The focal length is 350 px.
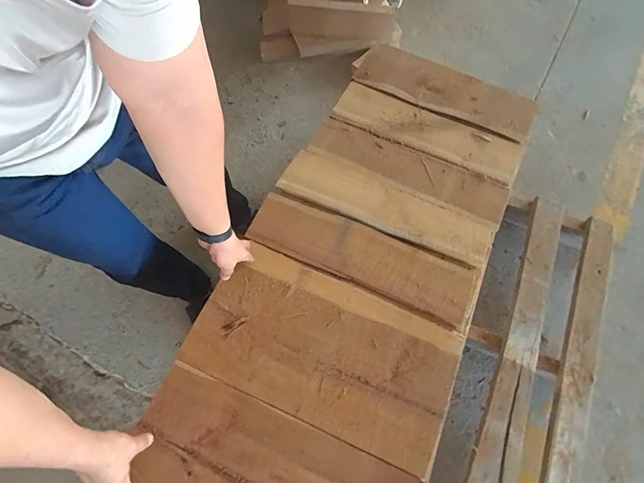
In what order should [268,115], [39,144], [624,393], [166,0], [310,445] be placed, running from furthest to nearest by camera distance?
[268,115], [624,393], [310,445], [39,144], [166,0]

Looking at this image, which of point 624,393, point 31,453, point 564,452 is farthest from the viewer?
point 624,393

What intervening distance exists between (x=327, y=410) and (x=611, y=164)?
1601mm

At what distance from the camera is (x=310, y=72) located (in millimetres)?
1594

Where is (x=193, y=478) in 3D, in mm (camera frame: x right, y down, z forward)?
(-218, 403, 589)

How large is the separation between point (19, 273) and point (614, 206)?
227.9cm

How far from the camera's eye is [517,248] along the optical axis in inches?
49.70

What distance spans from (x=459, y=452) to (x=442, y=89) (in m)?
1.068

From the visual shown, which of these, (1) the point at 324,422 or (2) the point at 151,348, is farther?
(2) the point at 151,348

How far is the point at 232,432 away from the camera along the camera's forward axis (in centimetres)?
61.4

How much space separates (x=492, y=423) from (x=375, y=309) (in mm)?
517

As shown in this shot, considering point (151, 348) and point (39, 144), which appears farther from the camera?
point (151, 348)

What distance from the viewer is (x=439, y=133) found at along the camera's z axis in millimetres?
937

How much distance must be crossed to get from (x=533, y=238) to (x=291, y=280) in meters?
0.870

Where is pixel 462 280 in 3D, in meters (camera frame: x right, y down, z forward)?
(0.308, 0.085, 0.758)

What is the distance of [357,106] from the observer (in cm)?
97.5

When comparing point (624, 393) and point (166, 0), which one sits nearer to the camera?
point (166, 0)

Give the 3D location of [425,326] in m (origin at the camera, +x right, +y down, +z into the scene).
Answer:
(0.211, 0.173, 0.707)

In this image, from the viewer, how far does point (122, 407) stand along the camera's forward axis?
104.6 cm

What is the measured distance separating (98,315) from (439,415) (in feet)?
3.586

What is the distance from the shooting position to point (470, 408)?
41.40 inches

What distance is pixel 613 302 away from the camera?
1245 millimetres

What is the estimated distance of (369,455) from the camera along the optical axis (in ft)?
1.995
